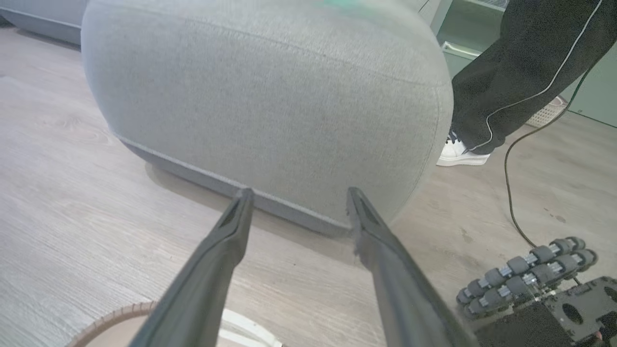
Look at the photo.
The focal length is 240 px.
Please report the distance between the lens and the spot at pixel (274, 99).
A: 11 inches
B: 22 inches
A

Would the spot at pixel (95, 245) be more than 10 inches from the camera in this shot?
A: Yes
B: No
A

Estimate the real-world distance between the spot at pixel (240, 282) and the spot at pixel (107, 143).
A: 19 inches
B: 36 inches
A

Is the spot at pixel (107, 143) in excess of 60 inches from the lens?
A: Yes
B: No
B

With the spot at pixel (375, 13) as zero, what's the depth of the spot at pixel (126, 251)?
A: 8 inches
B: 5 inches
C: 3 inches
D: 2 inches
C

